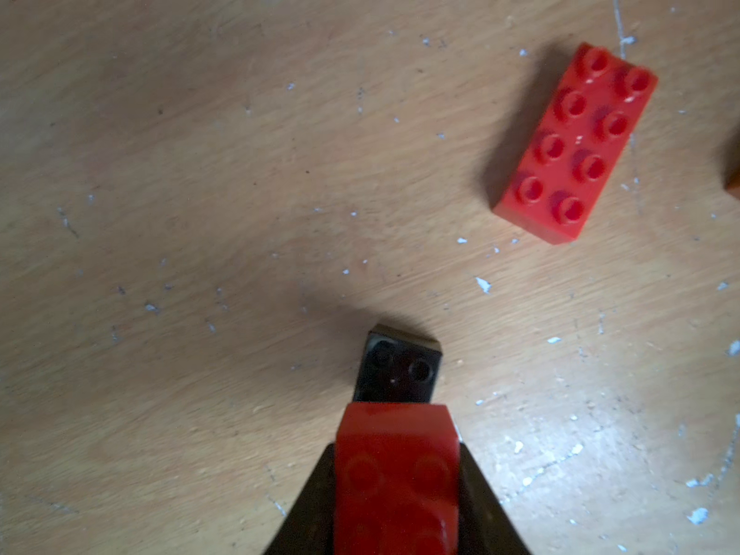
What's the distance to the spot at pixel 114,109 from the camera position?
A) 236 millimeters
B) 114 millimeters
C) 338 millimeters
D) 164 millimeters
D)
What is the true 3D distance from the spot at pixel 200,340 to the spot at pixel 369,328?
A) 85 millimeters
B) 151 millimeters
A)
Depth reading at the spot at pixel 200,340?
A) 81 millimeters
B) 41 millimeters
C) 160 millimeters
C)
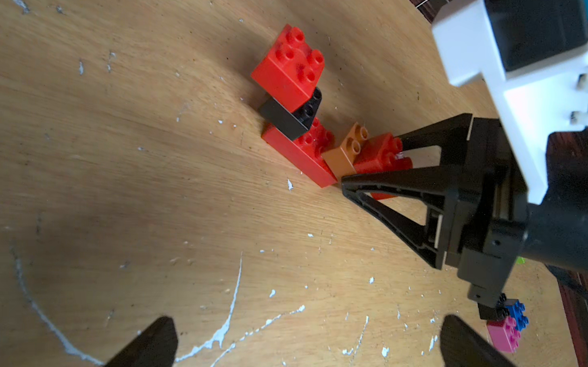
What's the distance to the spot at pixel 276,234 from the camera position?
A) 188 millimeters
B) 115 millimeters
C) 71 millimeters
D) 306 millimeters
A)
What is the true 3D distance from the spot at pixel 586,19 to the spot at pixel 203,115?
A) 178 millimeters
B) 730 millimeters
C) 360 millimeters
A)
Depth reading at the spot at pixel 203,115?
A) 379 millimeters
B) 174 millimeters
C) 80 millimeters
D) 824 millimeters
B)
